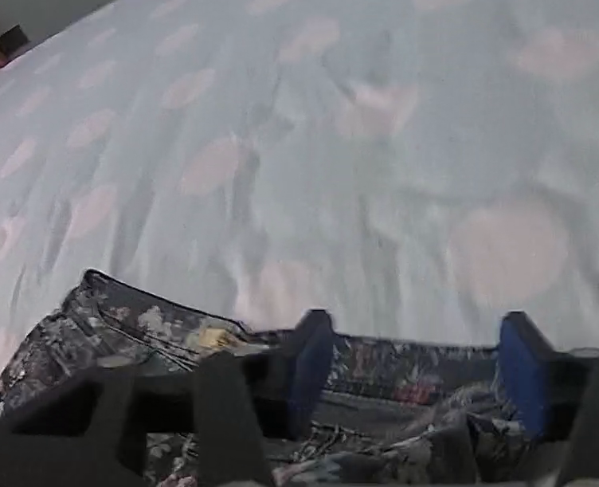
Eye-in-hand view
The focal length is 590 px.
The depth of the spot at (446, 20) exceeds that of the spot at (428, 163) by 11.7 centimetres.
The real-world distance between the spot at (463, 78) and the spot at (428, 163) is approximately 9.8 centimetres.
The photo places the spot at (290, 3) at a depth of 70.6 centimetres.
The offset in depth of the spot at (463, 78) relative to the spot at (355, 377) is 15.4 centimetres.
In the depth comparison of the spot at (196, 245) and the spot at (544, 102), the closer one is the spot at (544, 102).
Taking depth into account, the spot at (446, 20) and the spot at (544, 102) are 17.5 centimetres apart.
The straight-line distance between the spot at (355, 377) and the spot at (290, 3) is 55.5 centimetres.
